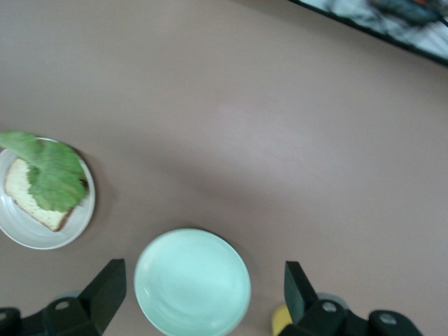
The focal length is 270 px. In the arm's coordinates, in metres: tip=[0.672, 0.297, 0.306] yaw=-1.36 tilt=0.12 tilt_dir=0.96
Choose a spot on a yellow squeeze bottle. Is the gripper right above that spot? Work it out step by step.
Yellow squeeze bottle: at (282, 319)
Going straight down, the gripper lands at: (232, 198)
Error right in the picture ≈ 0.083 m
Error up in the picture ≈ -0.205 m
Picture right, in the arm's axes = (cos(yaw), sin(yaw)) = (cos(-1.36), sin(-1.36)) = (0.209, -0.978)
Picture up, in the arm's axes = (-sin(yaw), cos(yaw)) = (0.978, 0.209)
Move = error right × picture right + error up × picture up = 0.083 × (0.209, -0.978) + (-0.205) × (0.978, 0.209) = (-0.183, -0.124) m
New position = tip + move = (0.672, 0.297) + (-0.183, -0.124) = (0.489, 0.173) m
Length of the move = √((-0.183)² + (-0.124)²) = 0.221 m
Lined up (within 0.02 m)? 0.221 ≥ 0.02, so no
